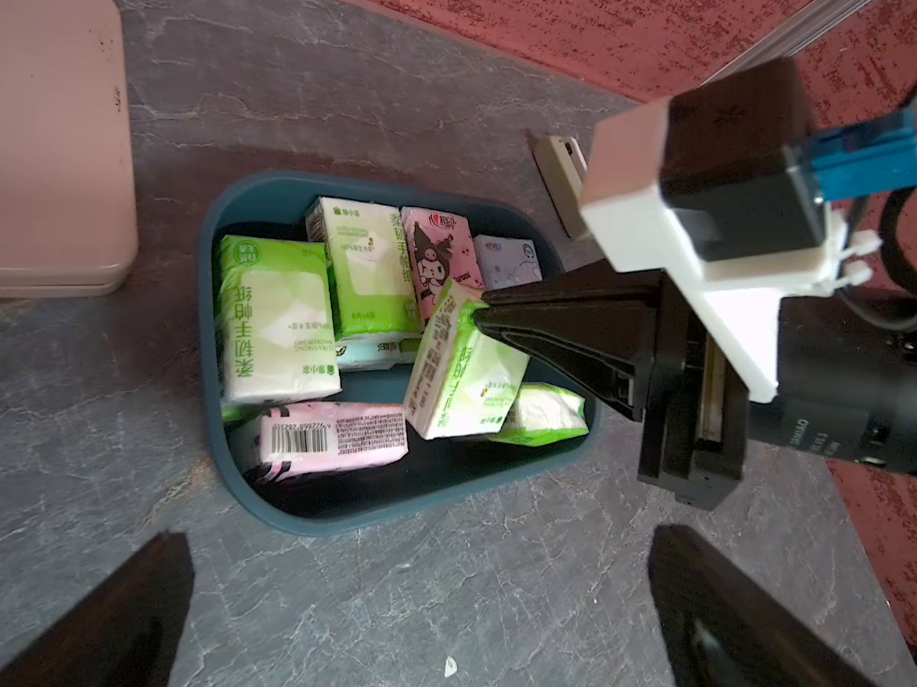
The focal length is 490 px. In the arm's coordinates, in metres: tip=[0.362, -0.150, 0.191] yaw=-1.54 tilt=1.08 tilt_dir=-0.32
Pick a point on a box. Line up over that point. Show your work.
Box: pixel (468, 370)
Where the gripper would land: (218, 562)
Error right in the picture ≈ 0.080 m
Error up in the picture ≈ 0.075 m
Picture right, in the arm's axes = (cos(yaw), sin(yaw)) = (cos(-1.54), sin(-1.54)) = (0.031, -1.000)
Picture up, in the arm's axes = (-sin(yaw), cos(yaw)) = (1.000, 0.031)
Move = error right × picture right + error up × picture up = 0.080 × (0.031, -1.000) + 0.075 × (1.000, 0.031) = (0.077, -0.078) m
Target = tip + move = (0.362, -0.150) + (0.077, -0.078) = (0.439, -0.228) m
Distance to move = √(0.077² + (-0.078)²) = 0.110 m
Lined up to begin with (within 0.02 m)? 0.110 ≥ 0.02, so no
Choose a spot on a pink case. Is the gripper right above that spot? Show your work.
Pink case: pixel (37, 148)
Where the gripper would land: (218, 562)
Error right in the picture ≈ -0.117 m
Error up in the picture ≈ 0.158 m
Picture right, in the arm's axes = (cos(yaw), sin(yaw)) = (cos(-1.54), sin(-1.54)) = (0.031, -1.000)
Picture up, in the arm's axes = (-sin(yaw), cos(yaw)) = (1.000, 0.031)
Move = error right × picture right + error up × picture up = -0.117 × (0.031, -1.000) + 0.158 × (1.000, 0.031) = (0.154, 0.122) m
Target = tip + move = (0.362, -0.150) + (0.154, 0.122) = (0.516, -0.028) m
Distance to move = √(0.154² + 0.122²) = 0.196 m
Lined up (within 0.02 m)? 0.196 ≥ 0.02, so no
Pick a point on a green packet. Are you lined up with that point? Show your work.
Green packet: pixel (272, 295)
Where the gripper would land: (218, 562)
Error right in the picture ≈ -0.009 m, ignoring height (the point only appears right of the landing spot because of the viewpoint)
Error up in the picture ≈ 0.102 m
Picture right, in the arm's axes = (cos(yaw), sin(yaw)) = (cos(-1.54), sin(-1.54)) = (0.031, -1.000)
Picture up, in the arm's axes = (-sin(yaw), cos(yaw)) = (1.000, 0.031)
Move = error right × picture right + error up × picture up = -0.009 × (0.031, -1.000) + 0.102 × (1.000, 0.031) = (0.102, 0.012) m
Target = tip + move = (0.362, -0.150) + (0.102, 0.012) = (0.464, -0.138) m
Distance to move = √(0.102² + 0.012²) = 0.103 m
Lined up (within 0.02 m)? 0.103 ≥ 0.02, so no
